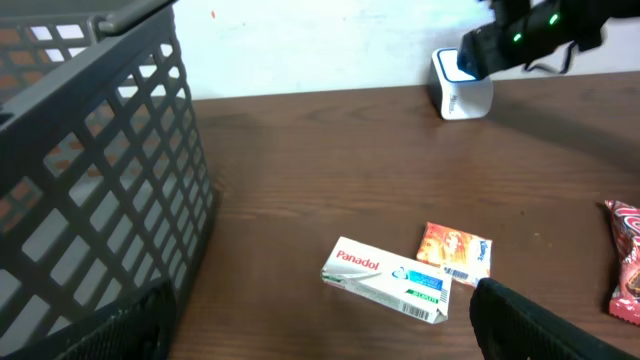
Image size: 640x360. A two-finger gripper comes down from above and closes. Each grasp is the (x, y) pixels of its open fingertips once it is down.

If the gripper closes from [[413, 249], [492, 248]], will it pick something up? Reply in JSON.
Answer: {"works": true}

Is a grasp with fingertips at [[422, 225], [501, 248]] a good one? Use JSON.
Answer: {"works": false, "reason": "slips"}

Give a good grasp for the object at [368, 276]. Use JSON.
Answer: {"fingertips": [[361, 310], [389, 248]]}

